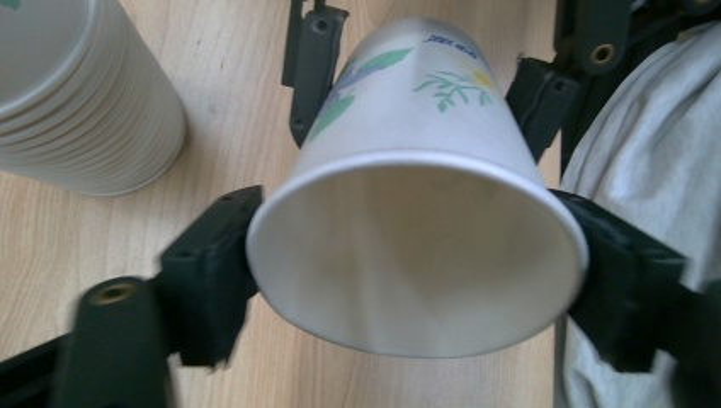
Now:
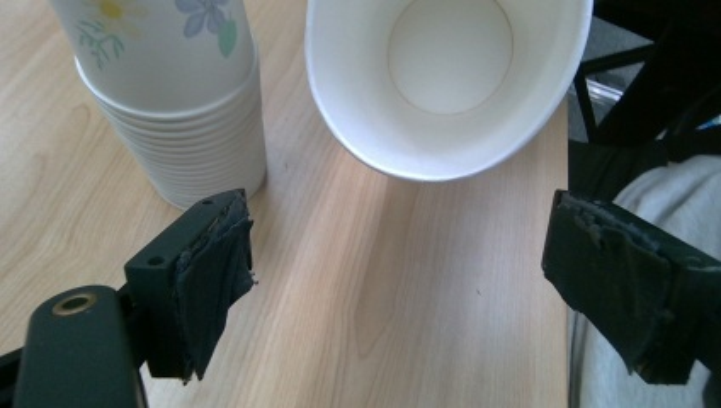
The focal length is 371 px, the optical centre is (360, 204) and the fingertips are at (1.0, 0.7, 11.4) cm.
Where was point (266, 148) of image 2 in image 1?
[179, 93]
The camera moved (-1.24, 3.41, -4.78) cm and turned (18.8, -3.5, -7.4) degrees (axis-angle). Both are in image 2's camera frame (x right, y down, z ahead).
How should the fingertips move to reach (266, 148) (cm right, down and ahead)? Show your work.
In image 1: (179, 93)
Lens distortion: small
Without the rotation = (179, 93) rotated by (-18.8, 3.5, 7.4) degrees = (221, 200)
Disparity in y = 200 - 148 = 52 px
Pixels from centre = 200 - 204 = -4 px
Depth = (focal length · move down - pixels from centre · move ahead) / disparity = (371 · 3.41 - (-4) · (-4.78)) / 52 = (1265.11 - 19.12) / 52 = 1245.99 / 52 = 24.0 cm
Right of the camera = (x - centre x) · depth / focal length = (266 - 360) · 24.0 / 371 = -6.1 cm
Down from the camera = (y - centre y) · depth / focal length = (148 - 204) · 24.0 / 371 = -3.6 cm
Offset = (right, down, depth) - fingertips = (-6.1, -3.6, 24.0) - (1.0, 0.7, 11.4) = (-7.1, -4.3, 12.6) cm
Between the fingers? no
